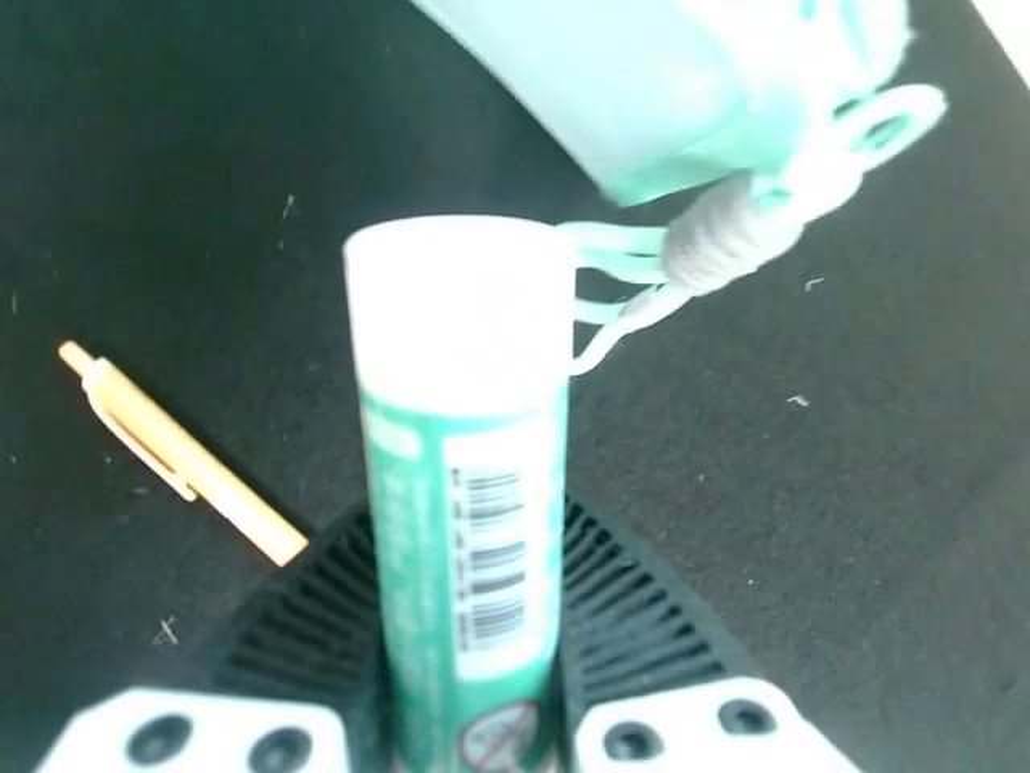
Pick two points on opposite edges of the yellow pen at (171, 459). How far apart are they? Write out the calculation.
Actual size ≈ 1.7 cm
Edges: (158, 474), (192, 436)
Size in the image = √((192 − 158)² + (474 − 436)²) = 51 px
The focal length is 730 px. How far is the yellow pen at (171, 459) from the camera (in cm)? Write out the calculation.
Distance from the camera = focal length × actual size / size in the image = 730 × 1.7 / 51 = 24.3 cm
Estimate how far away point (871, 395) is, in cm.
33.2
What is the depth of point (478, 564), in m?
0.08
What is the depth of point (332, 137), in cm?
28.0
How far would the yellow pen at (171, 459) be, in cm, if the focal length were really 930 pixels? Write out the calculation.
Distance from the camera = focal length × actual size / size in the image = 930 × 1.7 / 51 = 31.0 cm
